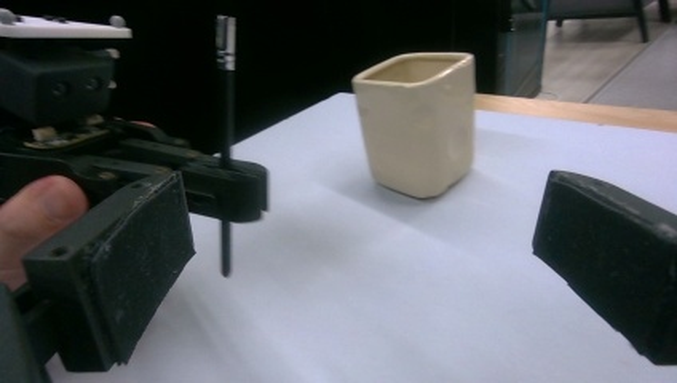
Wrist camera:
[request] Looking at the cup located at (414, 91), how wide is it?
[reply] About 9.6 centimeters.
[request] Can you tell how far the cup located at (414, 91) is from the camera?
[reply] About 25.3 centimeters.
